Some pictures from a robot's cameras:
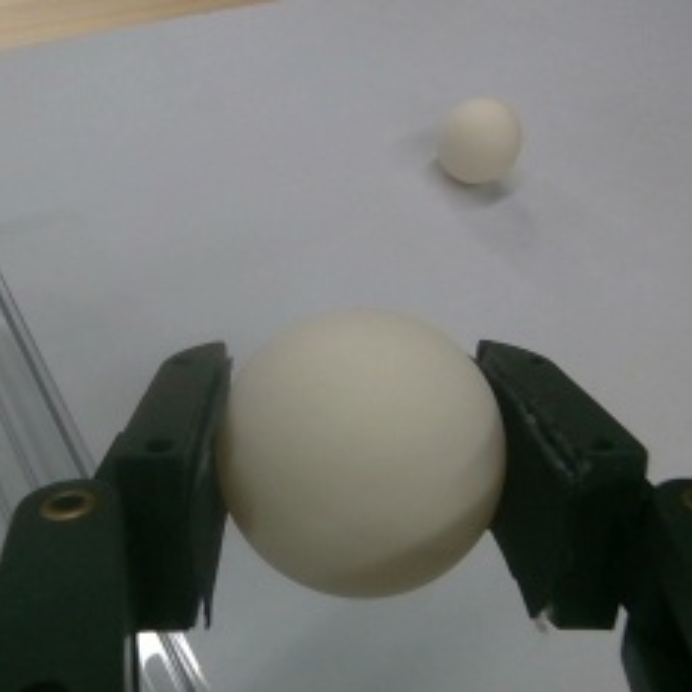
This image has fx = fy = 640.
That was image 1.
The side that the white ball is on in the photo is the right.
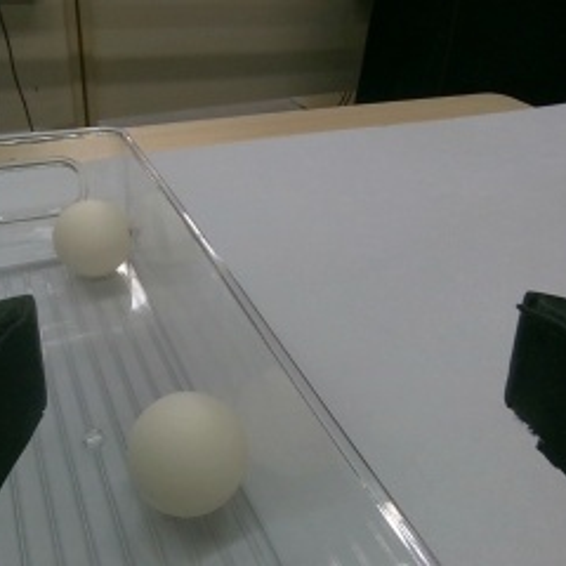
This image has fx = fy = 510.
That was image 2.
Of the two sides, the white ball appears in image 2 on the left.
